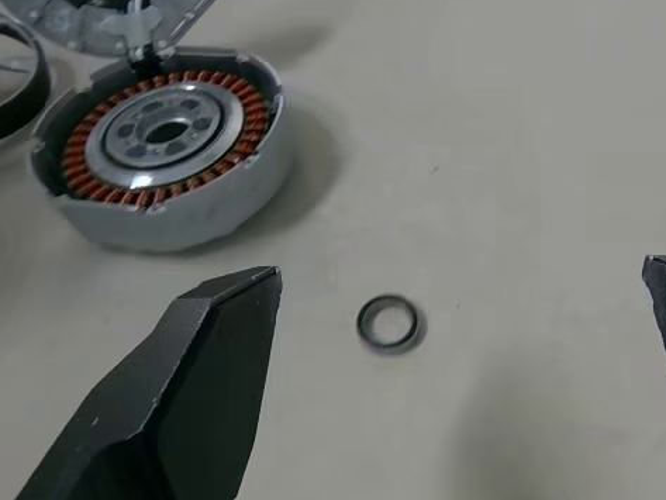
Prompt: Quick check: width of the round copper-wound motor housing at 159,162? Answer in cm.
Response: approx. 9.3 centimeters

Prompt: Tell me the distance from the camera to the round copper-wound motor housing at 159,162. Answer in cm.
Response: approx. 20.2 centimeters

